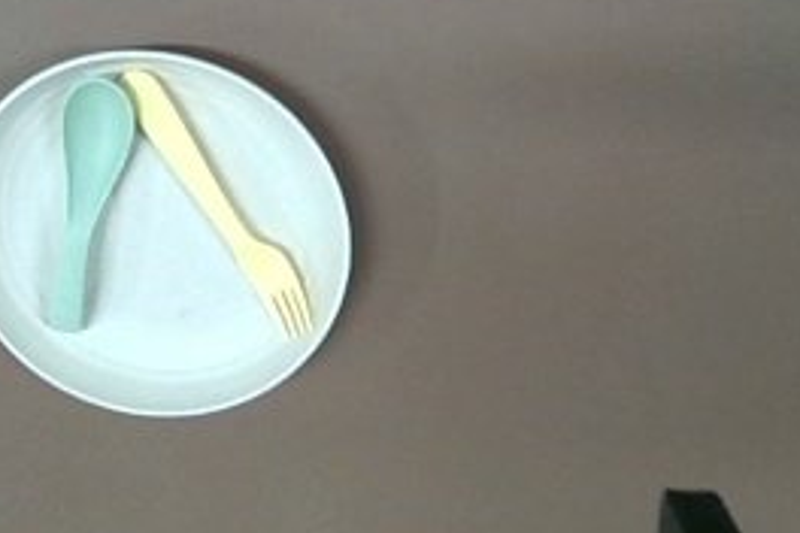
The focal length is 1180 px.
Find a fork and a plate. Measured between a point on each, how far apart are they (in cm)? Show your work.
Fork: pixel (268, 268), depth ≈ 60.2 cm
Plate: pixel (180, 340), depth ≈ 62.4 cm
Offset across the image ≈ 6.4 cm
Depth offset = 62.4 - 60.2 = 2.2 cm
Straight-line distance = sqrt(offset across the image^2 + depth offset^2) = sqrt(6.4^2 + 2.2^2) = 6.8 cm
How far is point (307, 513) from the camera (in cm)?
65.7
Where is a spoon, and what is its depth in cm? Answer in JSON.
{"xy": [98, 116], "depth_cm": 56.8}
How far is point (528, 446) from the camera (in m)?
0.64
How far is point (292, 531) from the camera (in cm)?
66.2
